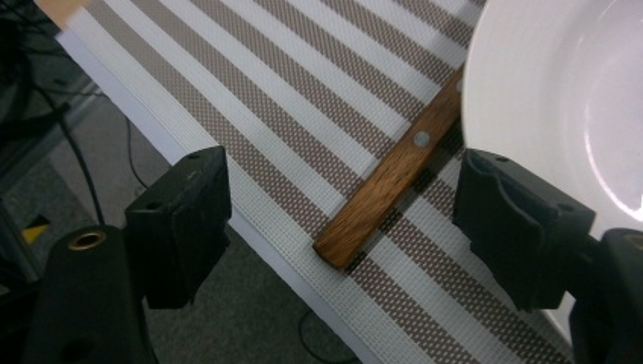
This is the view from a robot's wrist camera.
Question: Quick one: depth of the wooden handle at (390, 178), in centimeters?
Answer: 13.7cm

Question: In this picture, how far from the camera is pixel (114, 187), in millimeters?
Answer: 895mm

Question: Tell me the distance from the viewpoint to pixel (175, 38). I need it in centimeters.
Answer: 18.4cm

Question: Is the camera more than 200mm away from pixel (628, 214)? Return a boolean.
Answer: false

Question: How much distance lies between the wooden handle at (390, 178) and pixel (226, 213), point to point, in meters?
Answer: 0.069m

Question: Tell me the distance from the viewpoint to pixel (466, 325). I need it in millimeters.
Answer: 124mm

